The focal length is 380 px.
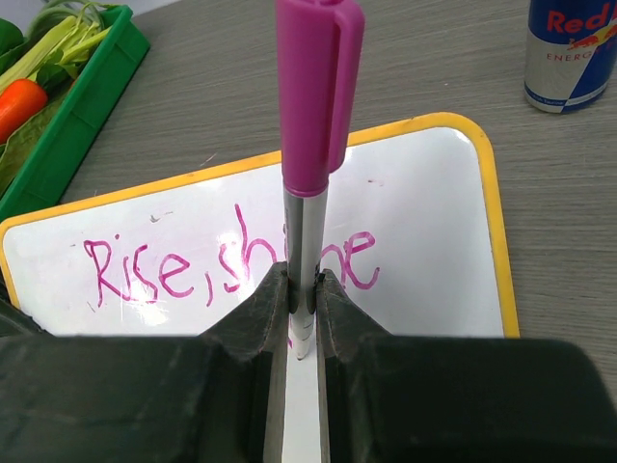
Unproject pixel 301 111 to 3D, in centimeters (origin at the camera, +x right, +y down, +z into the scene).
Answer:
(-0.2, -2.1, 6.7)

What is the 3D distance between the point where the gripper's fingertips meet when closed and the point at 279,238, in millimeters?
38

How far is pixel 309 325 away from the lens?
0.483ft

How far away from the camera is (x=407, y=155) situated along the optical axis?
16.0 cm

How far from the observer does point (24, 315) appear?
24.6 cm

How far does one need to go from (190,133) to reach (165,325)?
30.1cm

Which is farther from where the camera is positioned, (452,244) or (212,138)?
(212,138)

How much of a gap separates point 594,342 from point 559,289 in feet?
0.111

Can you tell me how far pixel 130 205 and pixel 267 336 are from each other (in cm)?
16.1

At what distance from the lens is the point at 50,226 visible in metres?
0.230

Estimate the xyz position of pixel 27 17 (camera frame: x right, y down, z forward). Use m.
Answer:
(-0.514, -0.388, 0.681)

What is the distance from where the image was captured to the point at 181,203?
19.7 centimetres

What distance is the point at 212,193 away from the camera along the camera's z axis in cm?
19.1

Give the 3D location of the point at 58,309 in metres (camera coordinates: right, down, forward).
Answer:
(-0.160, 0.050, 0.238)

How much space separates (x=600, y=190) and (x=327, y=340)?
0.253 metres

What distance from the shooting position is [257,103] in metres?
0.424

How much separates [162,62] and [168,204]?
0.453m

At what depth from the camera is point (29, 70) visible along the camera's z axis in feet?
1.694

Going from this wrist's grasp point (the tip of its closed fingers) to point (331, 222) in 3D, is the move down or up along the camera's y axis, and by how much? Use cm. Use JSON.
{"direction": "up", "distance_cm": 2.2}

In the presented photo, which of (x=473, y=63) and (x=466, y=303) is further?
(x=473, y=63)

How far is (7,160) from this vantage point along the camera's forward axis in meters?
0.485

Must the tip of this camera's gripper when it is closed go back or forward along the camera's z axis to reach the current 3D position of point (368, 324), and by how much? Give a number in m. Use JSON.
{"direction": "back", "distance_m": 0.061}

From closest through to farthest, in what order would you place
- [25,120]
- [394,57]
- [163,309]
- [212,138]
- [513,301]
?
[513,301] → [163,309] → [394,57] → [212,138] → [25,120]

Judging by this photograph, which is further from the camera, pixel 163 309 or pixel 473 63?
pixel 473 63

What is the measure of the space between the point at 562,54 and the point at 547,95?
3.8 centimetres

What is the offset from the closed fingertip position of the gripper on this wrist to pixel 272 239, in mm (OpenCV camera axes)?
(-16, -14, 35)

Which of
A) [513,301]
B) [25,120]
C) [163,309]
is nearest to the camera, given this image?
[513,301]
